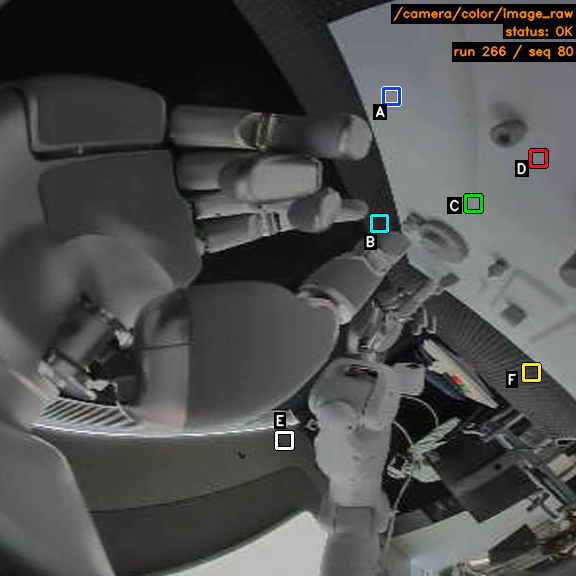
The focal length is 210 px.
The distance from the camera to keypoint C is 14.0 centimetres.
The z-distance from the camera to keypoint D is 6.1 centimetres.
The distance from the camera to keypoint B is 35.6 centimetres.
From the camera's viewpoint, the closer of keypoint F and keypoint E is keypoint F.
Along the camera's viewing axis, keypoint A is 11.1 centimetres out.
